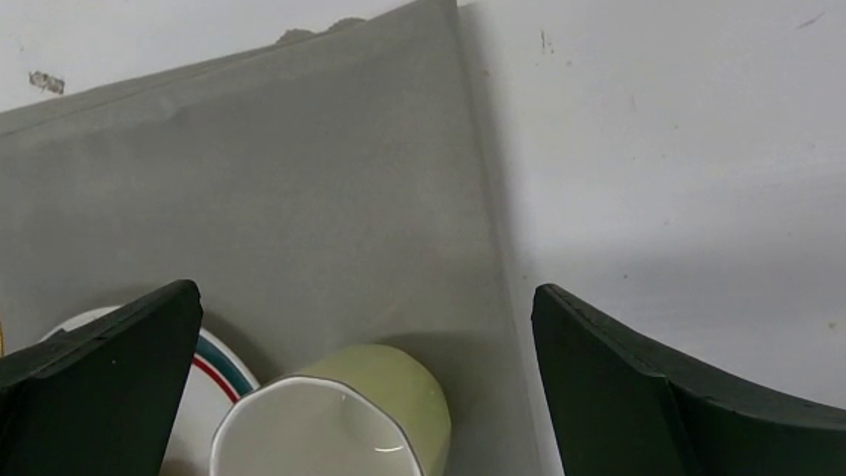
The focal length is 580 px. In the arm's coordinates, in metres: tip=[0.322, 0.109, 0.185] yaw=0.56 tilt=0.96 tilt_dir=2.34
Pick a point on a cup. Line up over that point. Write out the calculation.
Cup: pixel (329, 459)
Spot straight below the gripper: (463, 276)
Gap right in the picture ≈ -0.060 m
Gap up in the picture ≈ -0.088 m
Picture right, in the arm's axes = (cos(yaw), sin(yaw)) = (cos(0.56), sin(0.56)) = (0.847, 0.531)
Picture up, in the arm's axes = (-sin(yaw), cos(yaw)) = (-0.531, 0.847)
Move = gap right × picture right + gap up × picture up = -0.060 × (0.847, 0.531) + (-0.088) × (-0.531, 0.847) = (-0.004, -0.106) m
Goal = tip + move = (0.322, 0.109) + (-0.004, -0.106) = (0.318, 0.003) m
Distance to move = √((-0.004)² + (-0.106)²) = 0.106 m
Lined up before moving (within 0.02 m)? 0.106 ≥ 0.02, so no
